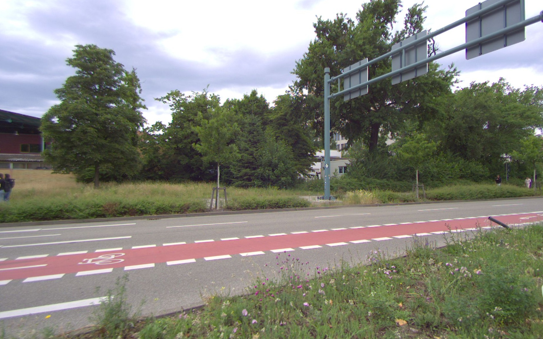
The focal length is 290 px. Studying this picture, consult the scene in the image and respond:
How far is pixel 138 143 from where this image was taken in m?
28.8

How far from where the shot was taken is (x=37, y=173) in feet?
94.4

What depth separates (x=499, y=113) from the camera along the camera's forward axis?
115 feet

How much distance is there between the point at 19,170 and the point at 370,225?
3320cm

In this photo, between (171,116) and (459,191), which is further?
(171,116)

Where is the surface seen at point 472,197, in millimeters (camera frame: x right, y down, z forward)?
(14561, 1953, 21287)

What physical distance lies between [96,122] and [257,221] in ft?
54.3

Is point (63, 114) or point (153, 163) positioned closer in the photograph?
point (63, 114)

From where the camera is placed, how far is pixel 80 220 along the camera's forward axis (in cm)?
1140

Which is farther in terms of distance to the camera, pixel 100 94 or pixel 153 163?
pixel 153 163

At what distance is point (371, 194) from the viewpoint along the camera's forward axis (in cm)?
1852

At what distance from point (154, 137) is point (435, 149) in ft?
112

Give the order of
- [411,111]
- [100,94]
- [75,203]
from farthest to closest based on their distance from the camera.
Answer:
[411,111] → [100,94] → [75,203]

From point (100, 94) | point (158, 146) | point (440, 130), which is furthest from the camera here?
point (440, 130)

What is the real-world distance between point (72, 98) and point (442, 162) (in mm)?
33534

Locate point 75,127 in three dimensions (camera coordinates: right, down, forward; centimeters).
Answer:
(-1339, -276, 2008)

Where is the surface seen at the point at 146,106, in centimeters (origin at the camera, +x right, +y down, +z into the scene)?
(-1231, -596, 2886)

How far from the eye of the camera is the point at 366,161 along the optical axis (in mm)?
28848

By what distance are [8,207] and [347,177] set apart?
2209 centimetres

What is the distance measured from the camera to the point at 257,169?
82.0 feet

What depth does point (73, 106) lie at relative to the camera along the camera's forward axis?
787 inches

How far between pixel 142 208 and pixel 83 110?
12148mm

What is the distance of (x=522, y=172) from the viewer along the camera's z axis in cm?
3742
